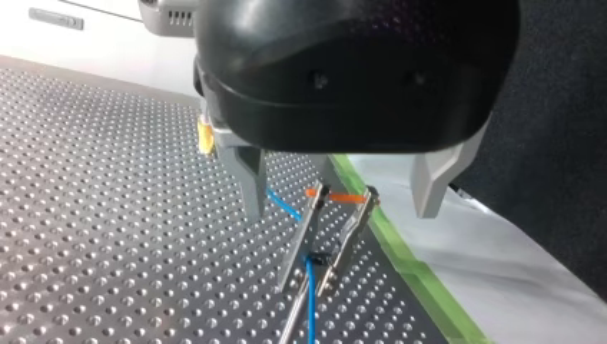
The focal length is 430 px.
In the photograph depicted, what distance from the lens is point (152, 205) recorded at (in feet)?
1.461

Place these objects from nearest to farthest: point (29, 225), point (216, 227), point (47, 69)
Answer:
point (29, 225)
point (216, 227)
point (47, 69)

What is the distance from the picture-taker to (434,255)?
544mm

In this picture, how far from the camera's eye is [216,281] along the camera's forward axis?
1.221 feet

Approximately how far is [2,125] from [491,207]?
0.786 meters

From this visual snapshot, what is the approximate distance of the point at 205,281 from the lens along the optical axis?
367 mm

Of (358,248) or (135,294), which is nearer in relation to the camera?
(135,294)

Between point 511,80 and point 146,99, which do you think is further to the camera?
point 511,80

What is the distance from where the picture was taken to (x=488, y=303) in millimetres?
483

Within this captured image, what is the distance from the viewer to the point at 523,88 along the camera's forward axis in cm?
79.3

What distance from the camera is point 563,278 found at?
2.041ft

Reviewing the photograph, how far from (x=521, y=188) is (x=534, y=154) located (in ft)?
0.214

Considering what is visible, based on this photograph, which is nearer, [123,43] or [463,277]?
[463,277]

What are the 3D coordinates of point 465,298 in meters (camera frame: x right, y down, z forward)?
(0.171, 0.123, 0.475)

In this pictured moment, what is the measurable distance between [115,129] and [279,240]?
28.1 cm

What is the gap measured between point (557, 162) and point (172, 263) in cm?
66.0

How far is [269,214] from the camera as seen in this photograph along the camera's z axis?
1.642 ft

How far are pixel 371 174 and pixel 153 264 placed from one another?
45.1 centimetres

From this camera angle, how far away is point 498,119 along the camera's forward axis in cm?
82.5

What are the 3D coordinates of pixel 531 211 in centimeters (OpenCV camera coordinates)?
(39.5, 4.6, 77.3)

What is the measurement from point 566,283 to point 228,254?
48.5 centimetres

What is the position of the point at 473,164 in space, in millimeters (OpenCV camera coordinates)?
(328, -43, 868)

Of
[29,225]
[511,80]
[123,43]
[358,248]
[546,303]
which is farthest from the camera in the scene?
[123,43]
